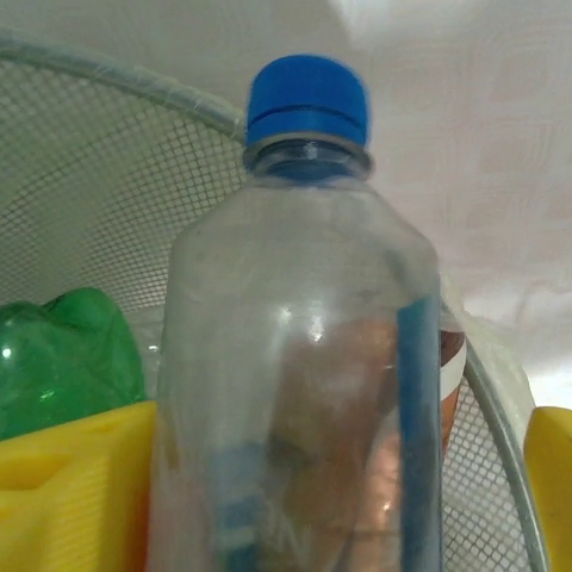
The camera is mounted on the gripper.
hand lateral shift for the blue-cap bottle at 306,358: 0.3 inches left.
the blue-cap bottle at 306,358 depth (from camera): 3.4 inches.
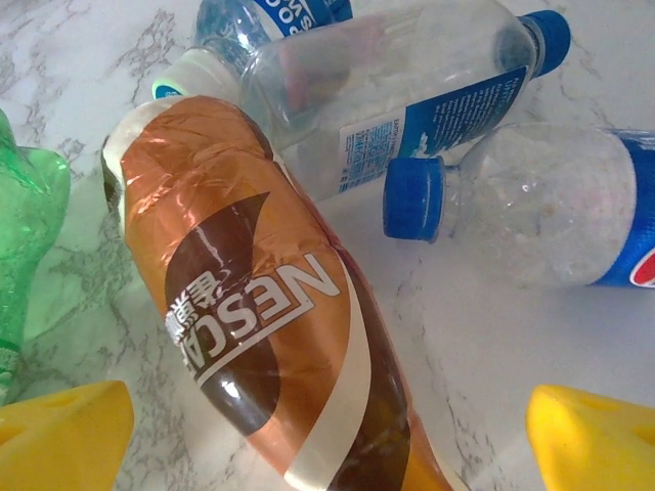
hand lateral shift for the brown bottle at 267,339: 0.5 inches left.
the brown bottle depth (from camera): 3.4 inches.
